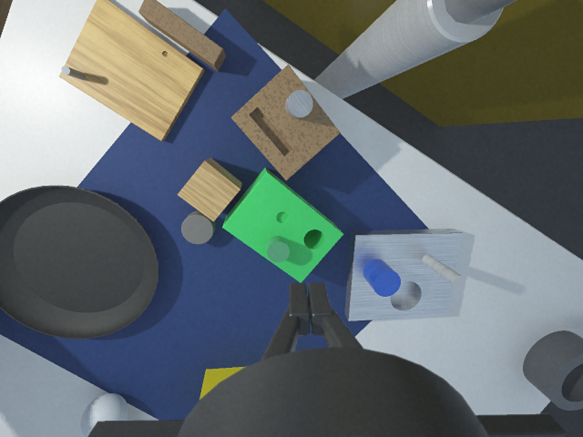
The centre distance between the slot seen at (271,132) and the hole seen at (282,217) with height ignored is 8.8 cm.
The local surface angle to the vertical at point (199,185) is 90°.
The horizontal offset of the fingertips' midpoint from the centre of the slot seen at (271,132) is 9.1 cm.
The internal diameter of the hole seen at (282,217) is 1.3 cm.
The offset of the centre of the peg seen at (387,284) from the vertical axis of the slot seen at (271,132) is 21.8 cm.
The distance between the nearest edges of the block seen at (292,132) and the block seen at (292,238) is 0.6 cm.
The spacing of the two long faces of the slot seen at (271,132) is 1.1 cm.
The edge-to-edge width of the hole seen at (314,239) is 2.3 cm.
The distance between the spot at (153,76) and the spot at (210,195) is 13.3 cm.
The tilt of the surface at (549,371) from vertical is 0°.
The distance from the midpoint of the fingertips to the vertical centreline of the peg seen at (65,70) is 24.1 cm.
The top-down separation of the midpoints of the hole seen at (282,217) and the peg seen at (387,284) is 15.0 cm.
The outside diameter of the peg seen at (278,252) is 2.3 cm.
